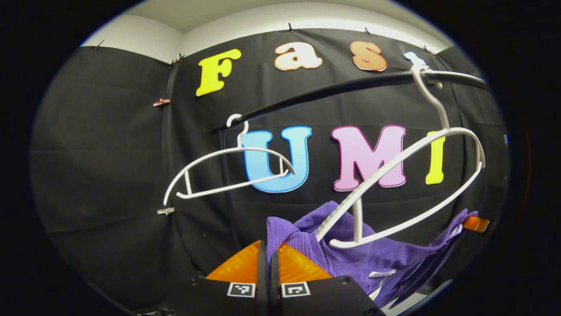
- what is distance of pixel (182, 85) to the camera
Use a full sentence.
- Seen from the camera, pixel (182, 85) lies at a depth of 76.9 cm.
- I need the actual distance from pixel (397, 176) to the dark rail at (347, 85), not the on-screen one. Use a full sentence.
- The distance separating pixel (397, 176) and the dark rail at (347, 85) is roughly 58.1 cm.
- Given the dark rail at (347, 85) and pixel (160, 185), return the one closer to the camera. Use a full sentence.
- Depth-wise, of the dark rail at (347, 85) and pixel (160, 185), the nearer is the dark rail at (347, 85).
